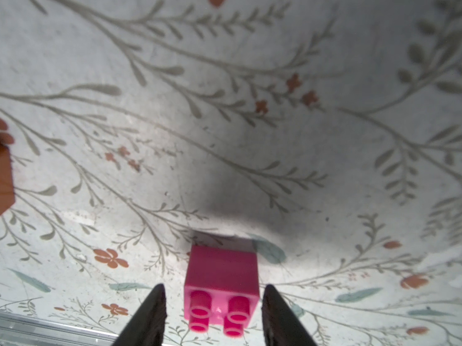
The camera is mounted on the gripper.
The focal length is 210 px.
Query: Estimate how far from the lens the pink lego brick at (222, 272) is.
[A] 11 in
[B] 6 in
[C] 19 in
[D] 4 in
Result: D
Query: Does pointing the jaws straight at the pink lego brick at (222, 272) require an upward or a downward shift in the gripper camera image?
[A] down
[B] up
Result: B
